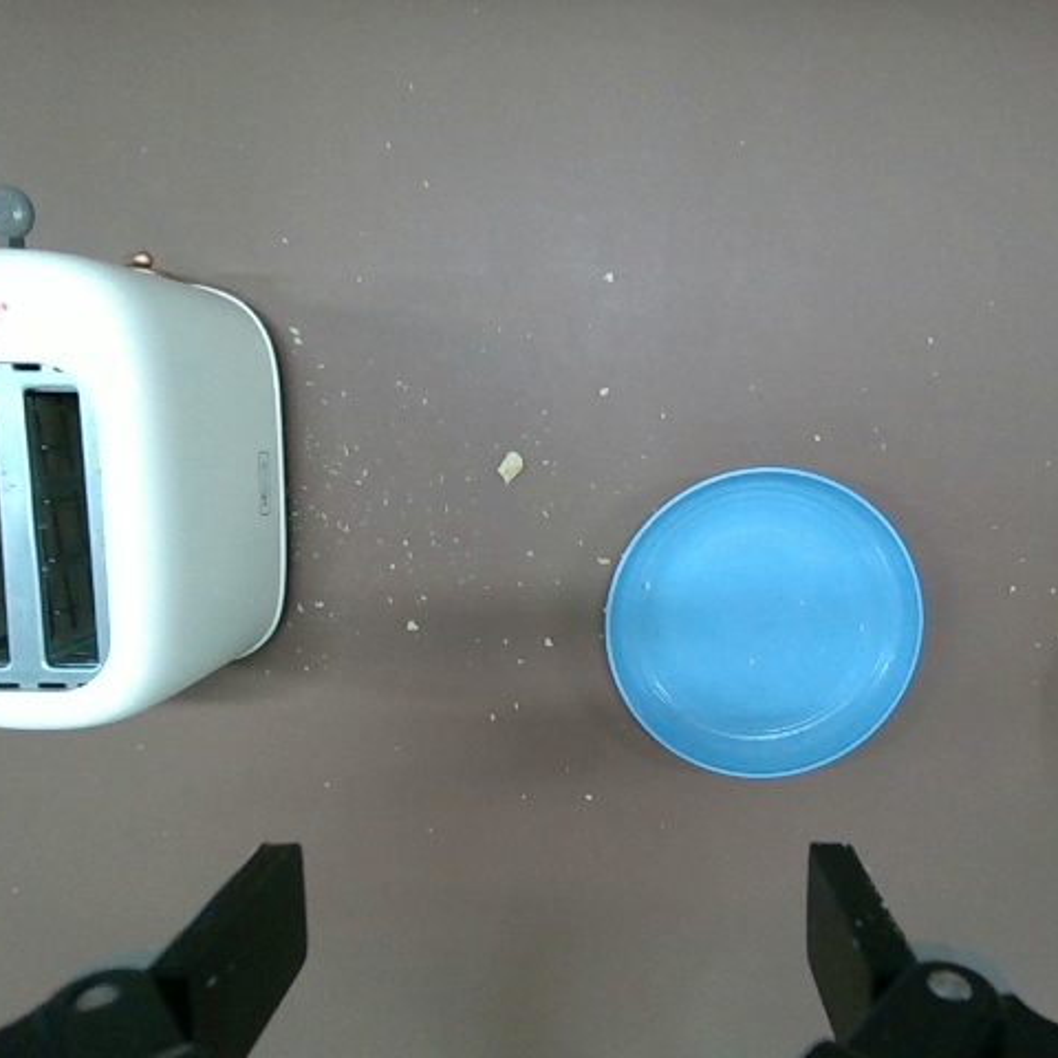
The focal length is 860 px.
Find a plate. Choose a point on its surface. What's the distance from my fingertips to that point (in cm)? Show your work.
Where the fingertips would meet: pixel (559, 861), depth ≈ 16.4 cm
Plate: pixel (765, 611), depth ≈ 55.1 cm
Forward = object depth − fingertip depth = 55.1 − 16.4 = 38.7 cm
Right of the fingertips ≈ 10.9 cm
Down from the fingertips ≈ -1.5 cm
Straight-line distance = √(forward² + right² + down²) = √(38.7² + 10.9² + (-1.5)²) = 40.2 cm
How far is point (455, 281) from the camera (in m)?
0.526
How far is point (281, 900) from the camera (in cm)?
14.0
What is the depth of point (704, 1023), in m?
0.598
